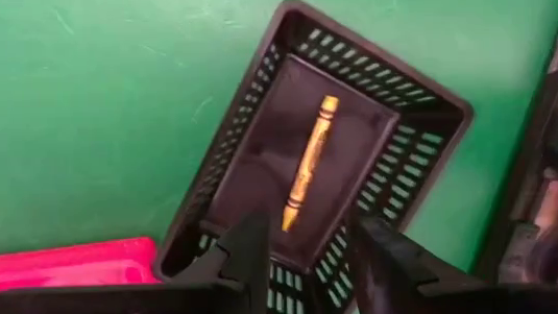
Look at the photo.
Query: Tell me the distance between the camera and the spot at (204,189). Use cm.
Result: The spot at (204,189) is at a depth of 18.8 centimeters.
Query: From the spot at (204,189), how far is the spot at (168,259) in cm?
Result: Taking depth into account, the spot at (204,189) and the spot at (168,259) are 4.1 centimeters apart.
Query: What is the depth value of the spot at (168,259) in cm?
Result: The spot at (168,259) sits 17.8 centimeters from the camera.
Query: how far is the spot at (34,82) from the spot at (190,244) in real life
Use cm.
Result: The real-world distance between the spot at (190,244) and the spot at (34,82) is approximately 13.5 centimeters.
